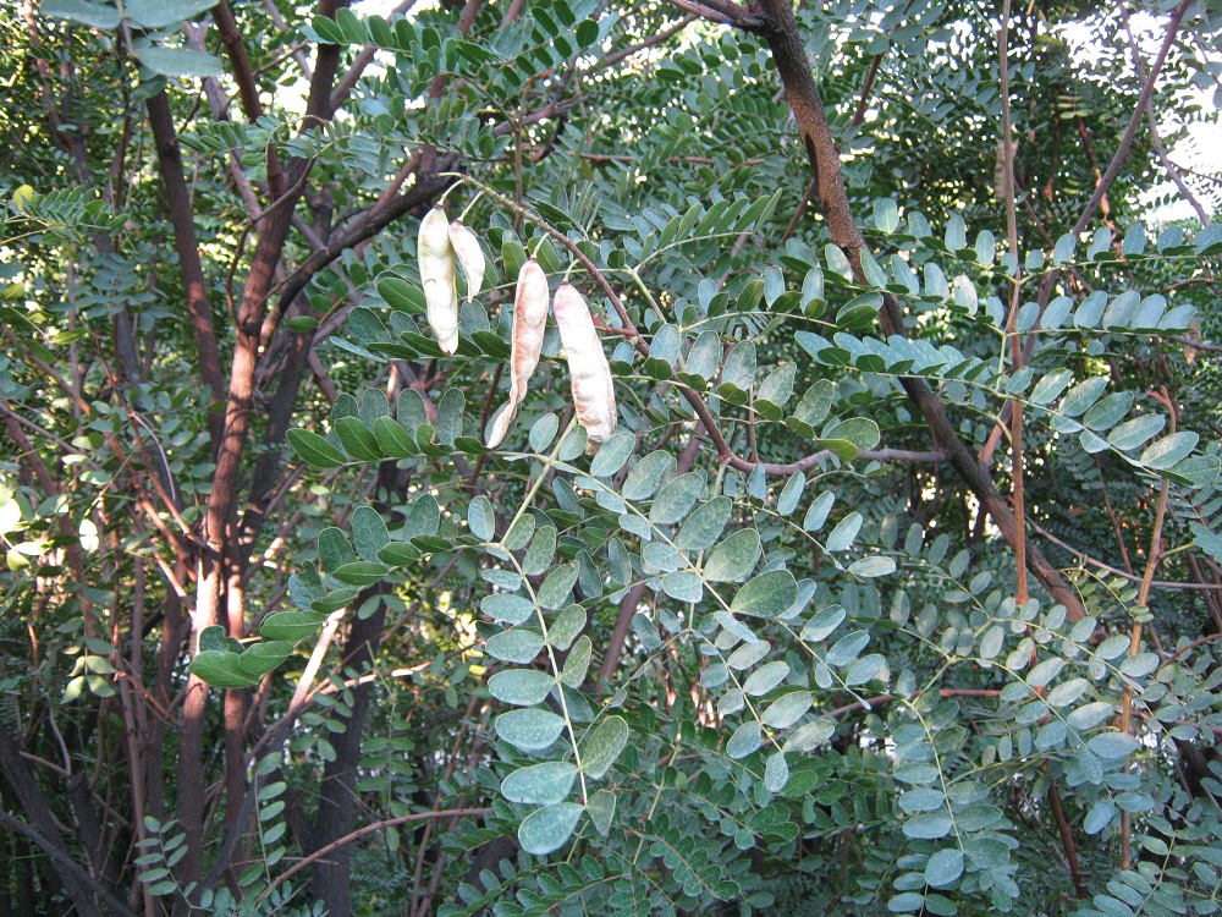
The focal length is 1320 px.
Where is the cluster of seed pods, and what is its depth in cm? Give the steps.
Pixel: (526, 327)
Edge pixels: (420, 231), (614, 417)
Size in the image = sqrt((614 - 420)^2 + (417 - 231)^2) = 269 px
Actual size ≈ 10.9 cm
Depth = focal length * actual size / size in the image = 1320 * 10.9 / 269 = 53.5 cm
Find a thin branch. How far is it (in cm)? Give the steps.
Pixel: (370, 830)
Edge pixels: (265, 889), (488, 808)
Size in the image = sqrt((488 - 265)^2 + (889 - 808)^2) = 237 px
Actual size ≈ 15.7 cm
Depth = focal length * actual size / size in the image = 1320 * 15.7 / 237 = 87.4 cm
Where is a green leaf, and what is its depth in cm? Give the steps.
Pixel: (180, 61)
Edge pixels: (136, 55), (224, 69)
Size in the image = sqrt((224 - 136)^2 + (69 - 55)^2) = 89 px
Actual size ≈ 3.2 cm
Depth = focal length * actual size / size in the image = 1320 * 3.2 / 89 = 47.5 cm
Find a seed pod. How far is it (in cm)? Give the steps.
Pixel: (522, 344)
Edge pixels: (497, 444), (537, 263)
Size in the image = sqrt((537 - 497)^2 + (444 - 263)^2) = 185 px
Actual size ≈ 7.4 cm
Depth = focal length * actual size / size in the image = 1320 * 7.4 / 185 = 52.8 cm
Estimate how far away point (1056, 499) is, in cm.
98.8
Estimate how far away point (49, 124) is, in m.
1.134
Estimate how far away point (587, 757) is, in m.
0.489
